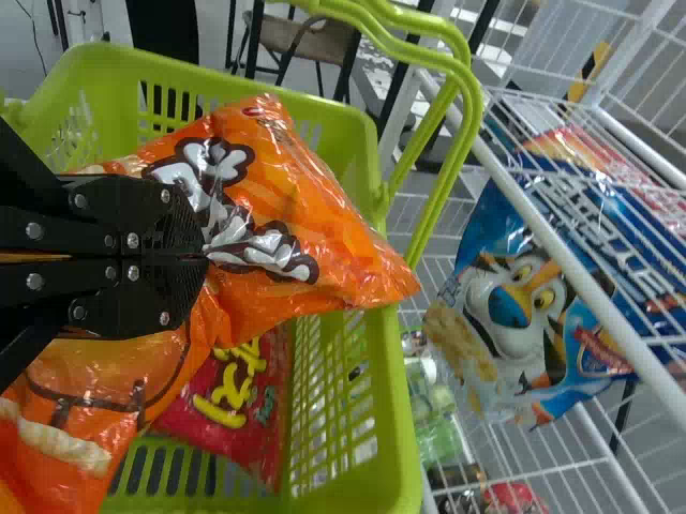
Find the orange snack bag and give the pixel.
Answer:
(322, 235)

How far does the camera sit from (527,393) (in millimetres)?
438

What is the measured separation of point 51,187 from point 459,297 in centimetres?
46.6

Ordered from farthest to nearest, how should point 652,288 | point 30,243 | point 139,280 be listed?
point 652,288 > point 139,280 > point 30,243

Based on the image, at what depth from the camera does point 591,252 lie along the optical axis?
40.2 centimetres

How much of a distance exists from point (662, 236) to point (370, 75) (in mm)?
2826

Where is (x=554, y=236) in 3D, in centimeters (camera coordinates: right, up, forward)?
(13.4, 1.2, 27.4)

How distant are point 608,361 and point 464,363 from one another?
0.511ft

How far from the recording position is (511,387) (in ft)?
1.467

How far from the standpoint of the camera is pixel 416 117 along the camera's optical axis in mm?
2662

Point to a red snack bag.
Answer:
(241, 412)

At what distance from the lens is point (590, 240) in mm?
410

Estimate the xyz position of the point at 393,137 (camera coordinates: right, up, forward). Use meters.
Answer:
(0.057, 0.146, 0.526)

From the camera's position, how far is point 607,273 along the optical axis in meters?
0.391

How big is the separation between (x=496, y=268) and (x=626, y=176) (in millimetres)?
162

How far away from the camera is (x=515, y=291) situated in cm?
45.4

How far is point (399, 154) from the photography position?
228.5cm

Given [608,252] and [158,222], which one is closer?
[158,222]

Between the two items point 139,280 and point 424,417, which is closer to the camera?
point 139,280
